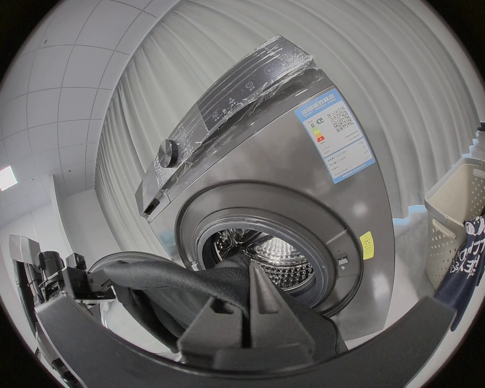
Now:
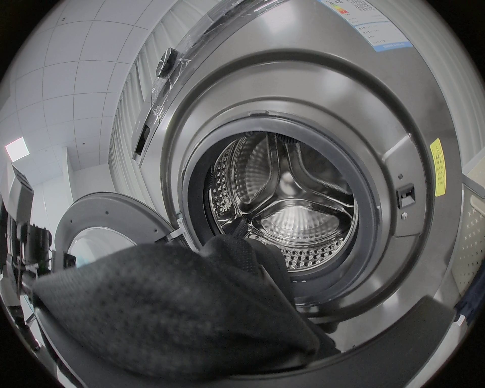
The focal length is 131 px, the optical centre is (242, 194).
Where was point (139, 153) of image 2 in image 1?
[148, 213]
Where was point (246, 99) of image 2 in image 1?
[241, 205]
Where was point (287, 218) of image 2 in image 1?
[274, 245]
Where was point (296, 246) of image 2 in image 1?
[286, 265]
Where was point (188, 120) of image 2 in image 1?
[195, 207]
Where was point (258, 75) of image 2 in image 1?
[247, 192]
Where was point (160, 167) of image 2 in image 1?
[173, 232]
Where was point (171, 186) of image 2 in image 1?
[185, 244]
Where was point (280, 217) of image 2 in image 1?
[269, 244]
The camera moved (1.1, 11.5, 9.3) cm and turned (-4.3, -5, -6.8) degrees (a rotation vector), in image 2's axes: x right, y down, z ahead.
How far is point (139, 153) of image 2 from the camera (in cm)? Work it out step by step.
Same point in image 1: (148, 213)
Lens distortion: too large to triangulate
Estimated depth ≈ 29.9 cm
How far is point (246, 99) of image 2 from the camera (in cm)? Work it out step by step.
Same point in image 1: (241, 205)
Lens distortion: too large to triangulate
Estimated depth ≈ 13.3 cm
